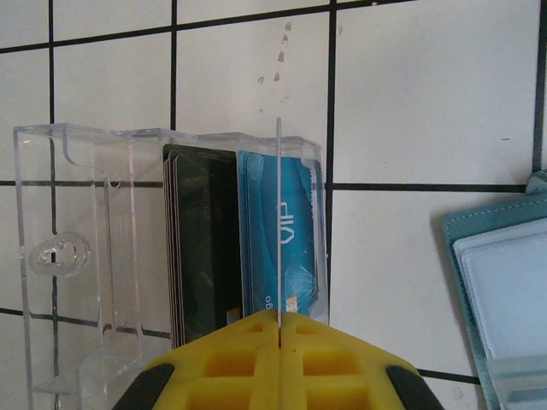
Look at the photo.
Distance of the bright blue VIP card at (295, 231) relative to the surface at (491, 374)? A rough figure will do. It comes to 0.12 meters.
How do the surface at (57, 196) and the surface at (299, 164) compare, which is closer to the camera? It looks like the surface at (299, 164) is nearer.
Can you tell how far the bright blue VIP card at (295, 231) is from the camera? A rough figure will do. About 0.17 meters.
How far off is the surface at (129, 41) from whoever took this picture? A rough figure will do. Approximately 0.22 meters.
Judging from the image, how far is the surface at (57, 196) from the surface at (299, 164)? A rough figure will do. Estimated: 0.18 meters.
